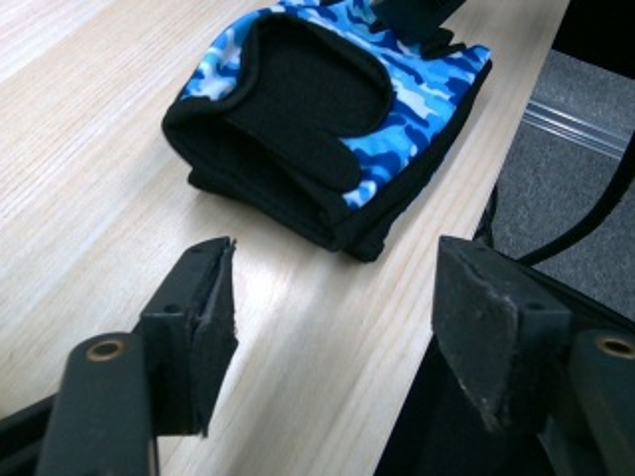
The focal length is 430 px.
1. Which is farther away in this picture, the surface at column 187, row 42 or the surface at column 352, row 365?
the surface at column 187, row 42
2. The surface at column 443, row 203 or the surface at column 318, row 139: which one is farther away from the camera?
the surface at column 443, row 203
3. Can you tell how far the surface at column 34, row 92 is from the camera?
16.8 centimetres
